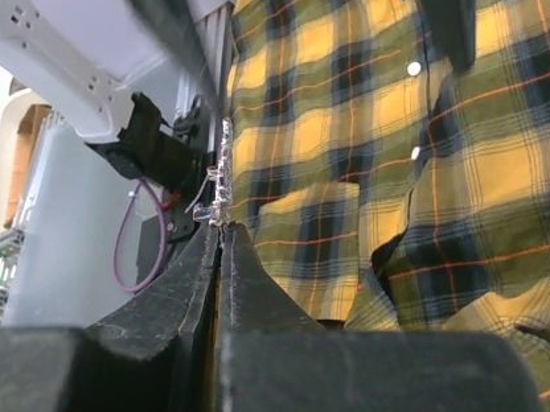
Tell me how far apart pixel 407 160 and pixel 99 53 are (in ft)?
2.138

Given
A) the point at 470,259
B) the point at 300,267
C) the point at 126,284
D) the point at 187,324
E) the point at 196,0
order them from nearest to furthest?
1. the point at 187,324
2. the point at 470,259
3. the point at 300,267
4. the point at 126,284
5. the point at 196,0

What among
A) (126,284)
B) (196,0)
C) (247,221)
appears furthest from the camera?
(196,0)

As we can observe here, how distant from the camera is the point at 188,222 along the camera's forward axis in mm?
642

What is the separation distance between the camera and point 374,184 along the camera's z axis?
478mm

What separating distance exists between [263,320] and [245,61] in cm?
66.3

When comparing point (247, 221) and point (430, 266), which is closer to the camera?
point (430, 266)

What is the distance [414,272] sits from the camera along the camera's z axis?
40.6cm

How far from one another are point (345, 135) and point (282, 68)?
6.28 inches

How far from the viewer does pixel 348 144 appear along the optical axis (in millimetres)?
528

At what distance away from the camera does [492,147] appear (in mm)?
393

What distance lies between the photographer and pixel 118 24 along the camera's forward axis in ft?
2.747

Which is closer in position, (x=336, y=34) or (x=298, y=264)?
(x=298, y=264)

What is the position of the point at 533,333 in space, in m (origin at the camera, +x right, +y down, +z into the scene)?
(0.146, 0.072, 0.308)

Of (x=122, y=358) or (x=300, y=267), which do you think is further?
(x=300, y=267)

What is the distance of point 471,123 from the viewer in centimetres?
40.8

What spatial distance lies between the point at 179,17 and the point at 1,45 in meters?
0.352

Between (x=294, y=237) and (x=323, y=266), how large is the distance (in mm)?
47

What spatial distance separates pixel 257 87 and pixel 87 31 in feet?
1.247

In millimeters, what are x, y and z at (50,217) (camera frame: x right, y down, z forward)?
(-408, 21, 924)

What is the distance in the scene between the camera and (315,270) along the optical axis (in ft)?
1.582

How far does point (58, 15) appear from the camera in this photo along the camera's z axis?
814mm

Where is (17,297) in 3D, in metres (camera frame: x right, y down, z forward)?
(-0.446, 0.160, 0.884)
